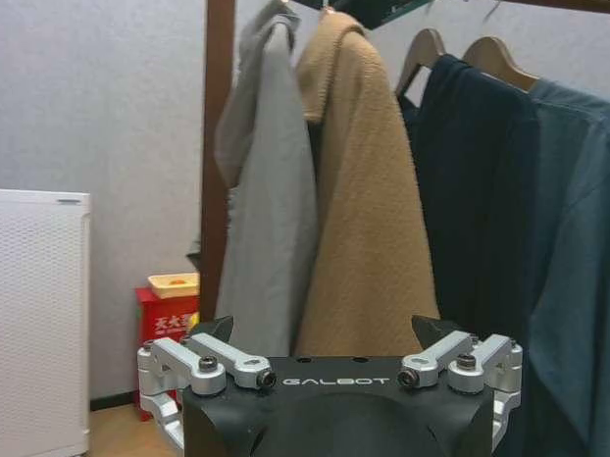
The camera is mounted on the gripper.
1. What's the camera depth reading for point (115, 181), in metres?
The camera depth at point (115, 181) is 1.79 meters.
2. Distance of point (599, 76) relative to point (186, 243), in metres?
The 3D distance between point (186, 243) and point (599, 76) comes to 1.90 meters.
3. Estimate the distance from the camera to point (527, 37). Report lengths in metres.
In camera coordinates, point (527, 37) has a depth of 1.65 meters.
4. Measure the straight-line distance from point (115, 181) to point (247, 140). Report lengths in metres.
Point (247, 140) lies at a distance from point (115, 181) of about 1.56 meters.
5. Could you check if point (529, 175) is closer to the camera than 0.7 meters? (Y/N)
Y.
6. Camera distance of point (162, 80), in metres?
Point (162, 80) sits 1.86 meters from the camera.
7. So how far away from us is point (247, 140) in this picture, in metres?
The distance between the lens and point (247, 140) is 0.47 meters.
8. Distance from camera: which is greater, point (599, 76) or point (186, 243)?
Checking point (599, 76) against point (186, 243), the farther from the camera turns out to be point (186, 243).
